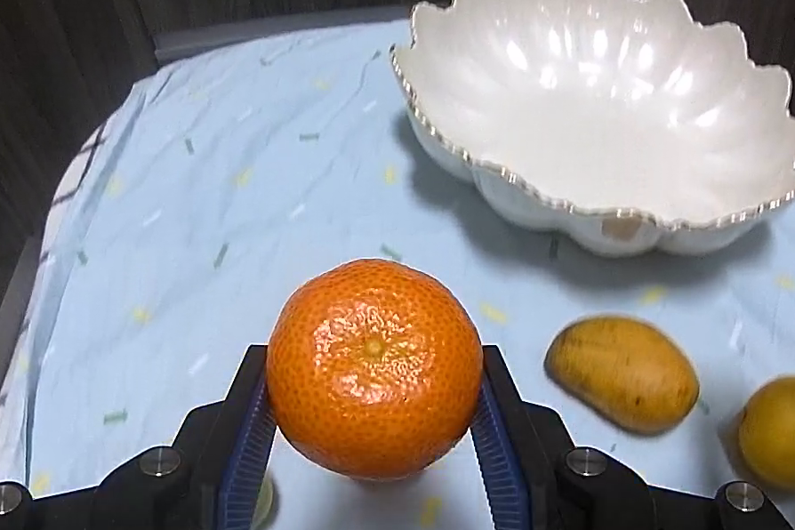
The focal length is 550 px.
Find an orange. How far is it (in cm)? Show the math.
Pixel: (375, 352)
Opposite edges: (273, 332), (474, 407)
Apparent span = √((474 − 273)² + (407 − 332)²) = 215 px
Actual span ≈ 4.0 cm
Depth = focal length × actual span ÷ apparent span = 550 × 4.0 ÷ 215 = 10.2 cm
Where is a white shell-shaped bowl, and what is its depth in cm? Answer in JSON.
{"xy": [622, 124], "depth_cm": 36.8}
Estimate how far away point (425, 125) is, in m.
0.279
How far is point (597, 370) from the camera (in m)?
0.225
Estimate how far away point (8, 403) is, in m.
0.247
